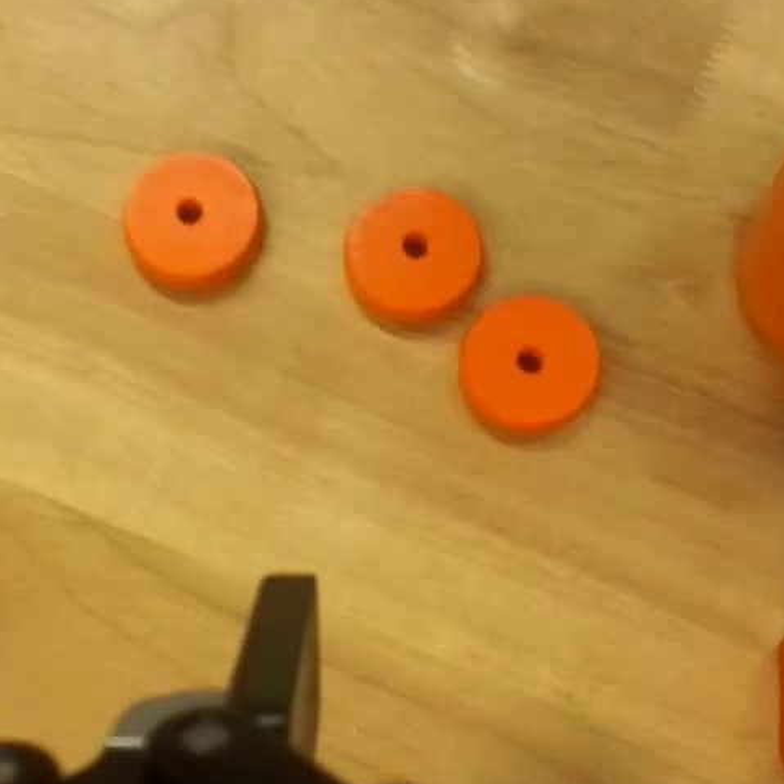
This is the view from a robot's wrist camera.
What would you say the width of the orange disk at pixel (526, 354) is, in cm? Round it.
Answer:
4 centimeters wide.
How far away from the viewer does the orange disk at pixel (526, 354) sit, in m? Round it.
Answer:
Estimated at 0.32 meters.
